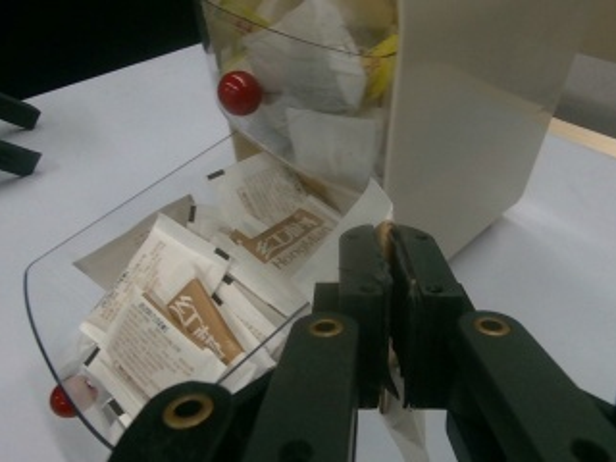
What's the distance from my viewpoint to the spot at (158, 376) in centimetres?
approx. 18.0 centimeters
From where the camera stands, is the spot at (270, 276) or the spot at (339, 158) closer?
the spot at (339, 158)
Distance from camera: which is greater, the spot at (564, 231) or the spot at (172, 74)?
the spot at (172, 74)
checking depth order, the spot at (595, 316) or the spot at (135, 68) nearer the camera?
the spot at (595, 316)
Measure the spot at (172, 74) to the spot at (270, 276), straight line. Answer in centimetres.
approx. 39.0 centimeters
